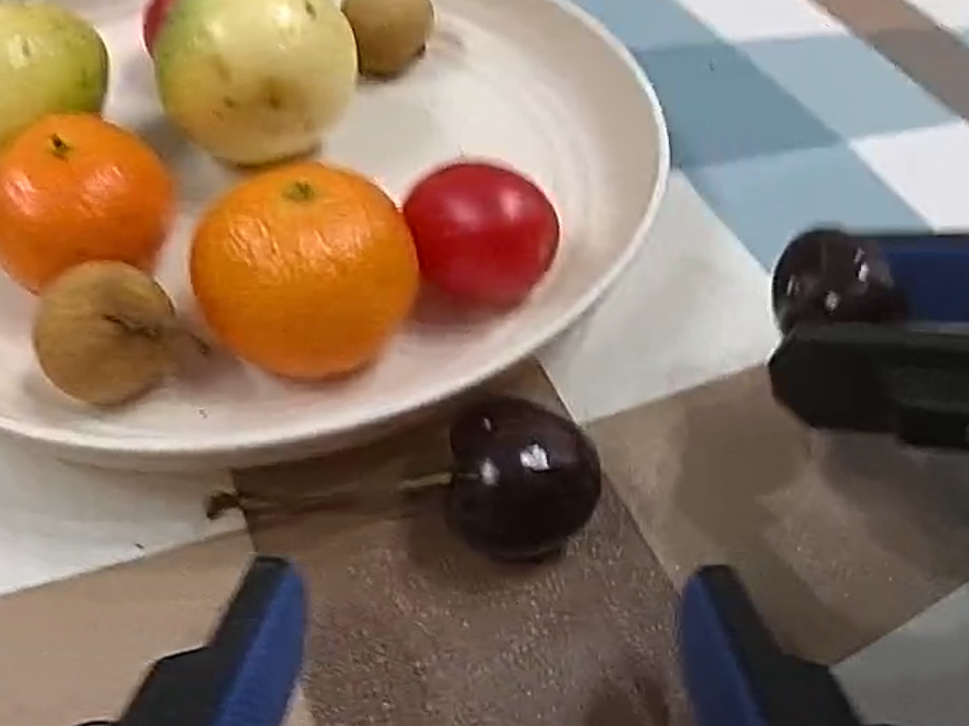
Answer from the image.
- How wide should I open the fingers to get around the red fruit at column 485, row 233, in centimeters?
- 3.6 centimeters
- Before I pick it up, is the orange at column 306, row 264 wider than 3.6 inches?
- no
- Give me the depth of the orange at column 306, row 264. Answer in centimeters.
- 17.0 centimeters
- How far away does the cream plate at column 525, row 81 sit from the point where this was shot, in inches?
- 10.5 inches
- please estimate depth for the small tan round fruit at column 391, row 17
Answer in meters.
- 0.260 meters
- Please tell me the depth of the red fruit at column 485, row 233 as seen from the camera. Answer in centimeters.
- 19.1 centimeters
